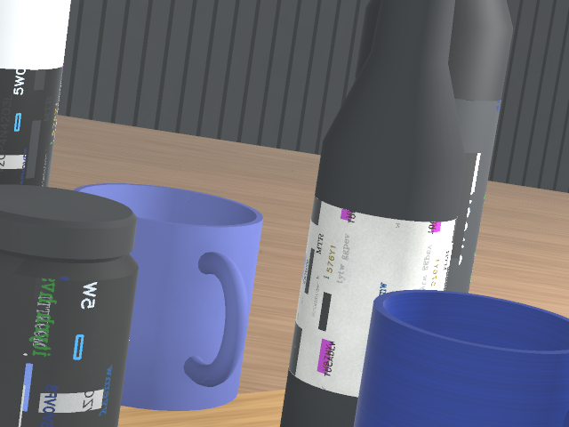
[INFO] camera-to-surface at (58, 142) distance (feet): 4.8
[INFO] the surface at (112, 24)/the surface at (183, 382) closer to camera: surface at (183, 382)
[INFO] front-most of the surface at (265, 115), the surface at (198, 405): surface at (198, 405)
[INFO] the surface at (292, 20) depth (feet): 11.8
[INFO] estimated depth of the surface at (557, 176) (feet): 13.5
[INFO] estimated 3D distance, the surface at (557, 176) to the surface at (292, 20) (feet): 2.9
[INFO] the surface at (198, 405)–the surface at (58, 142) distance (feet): 2.4
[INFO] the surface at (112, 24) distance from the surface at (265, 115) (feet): 1.4
